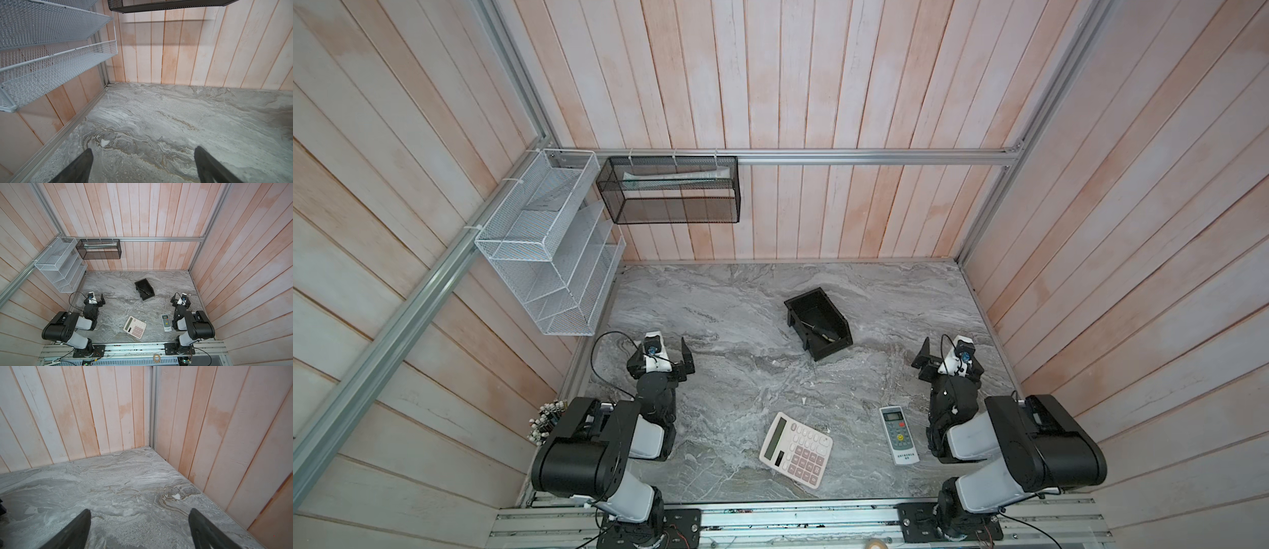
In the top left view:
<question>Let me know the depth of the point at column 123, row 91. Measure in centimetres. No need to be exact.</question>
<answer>roughly 43 centimetres</answer>
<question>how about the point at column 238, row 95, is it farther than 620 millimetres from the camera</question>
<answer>no</answer>
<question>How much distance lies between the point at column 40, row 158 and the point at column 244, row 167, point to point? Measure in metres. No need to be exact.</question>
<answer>roughly 0.41 metres</answer>
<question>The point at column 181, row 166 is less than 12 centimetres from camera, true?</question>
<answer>no</answer>
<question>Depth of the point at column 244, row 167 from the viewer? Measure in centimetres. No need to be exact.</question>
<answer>roughly 19 centimetres</answer>
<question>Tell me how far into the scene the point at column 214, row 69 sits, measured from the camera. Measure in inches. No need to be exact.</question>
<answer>roughly 17 inches</answer>
